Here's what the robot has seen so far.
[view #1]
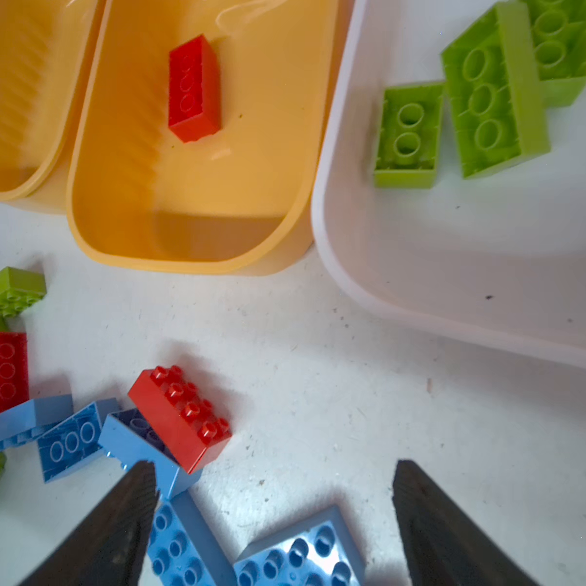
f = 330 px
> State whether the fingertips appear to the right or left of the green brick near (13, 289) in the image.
Right
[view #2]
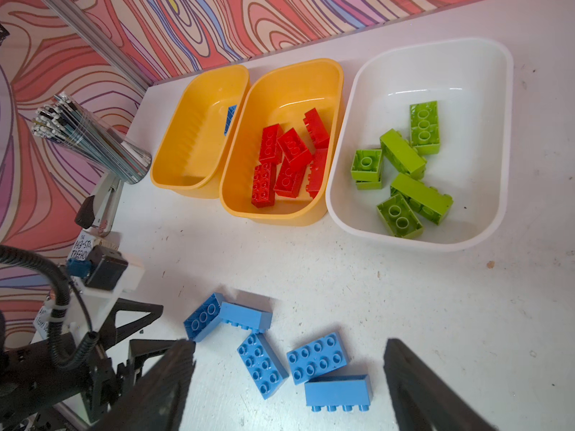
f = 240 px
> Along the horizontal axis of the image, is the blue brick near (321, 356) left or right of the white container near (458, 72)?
Left
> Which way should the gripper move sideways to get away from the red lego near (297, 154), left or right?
Left
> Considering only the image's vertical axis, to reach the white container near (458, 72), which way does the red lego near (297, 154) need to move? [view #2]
Up
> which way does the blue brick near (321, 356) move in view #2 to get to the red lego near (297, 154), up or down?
Up
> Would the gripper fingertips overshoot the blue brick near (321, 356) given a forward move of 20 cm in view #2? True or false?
True
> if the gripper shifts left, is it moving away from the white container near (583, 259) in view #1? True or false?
True
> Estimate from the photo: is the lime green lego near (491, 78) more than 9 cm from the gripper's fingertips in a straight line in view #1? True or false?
True
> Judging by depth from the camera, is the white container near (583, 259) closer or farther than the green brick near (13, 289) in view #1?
Closer
